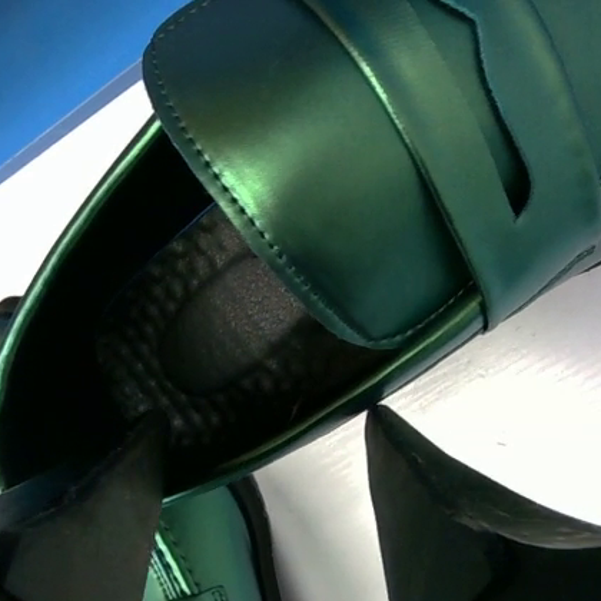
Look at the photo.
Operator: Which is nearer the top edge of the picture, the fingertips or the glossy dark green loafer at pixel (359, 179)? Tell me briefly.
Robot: The glossy dark green loafer at pixel (359, 179) is closer to the top edge than the fingertips.
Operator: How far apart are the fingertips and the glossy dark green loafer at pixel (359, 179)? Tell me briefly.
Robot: It's 0.072 m.
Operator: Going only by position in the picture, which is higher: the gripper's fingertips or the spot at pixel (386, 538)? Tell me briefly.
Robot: In the picture, the gripper's fingertips appear higher than the spot at pixel (386, 538).
